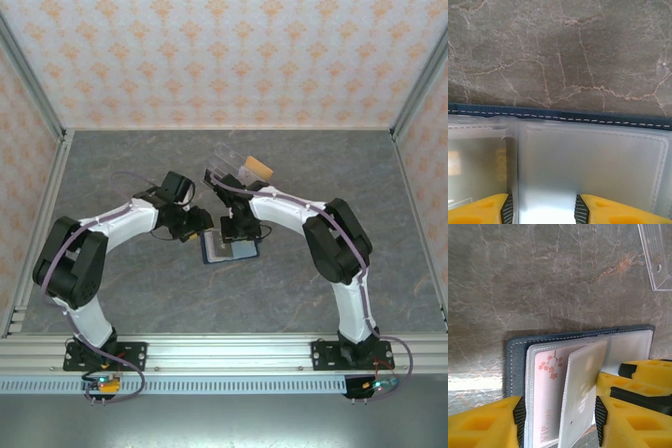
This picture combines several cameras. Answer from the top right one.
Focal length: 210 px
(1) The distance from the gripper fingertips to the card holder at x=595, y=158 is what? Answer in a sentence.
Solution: The separation between the fingertips and the card holder at x=595, y=158 measures 1.2 inches.
